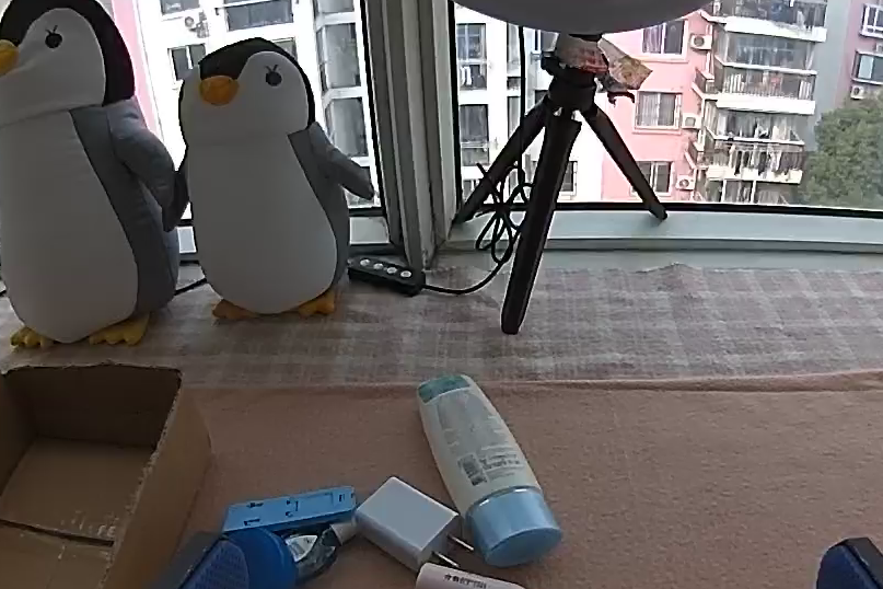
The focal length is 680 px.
How wide do my fingers need to spread to hold the blue cap seen at (511, 529)? [inches] Digits only. -> 1.7
What's the 3D distance the blue cap seen at (511, 529) to the cardboard box seen at (48, 509)? [inches] Digits only. -> 11.7
